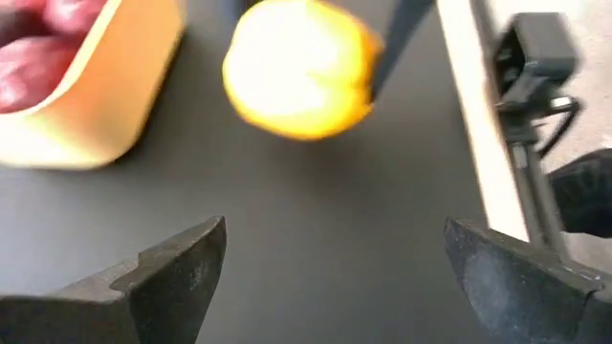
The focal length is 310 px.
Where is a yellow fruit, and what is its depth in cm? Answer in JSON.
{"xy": [304, 49], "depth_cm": 13.9}
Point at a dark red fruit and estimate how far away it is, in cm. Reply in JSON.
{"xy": [36, 57], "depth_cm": 18.7}
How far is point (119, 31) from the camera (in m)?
0.211
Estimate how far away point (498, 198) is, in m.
0.200
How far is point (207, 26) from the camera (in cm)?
30.6
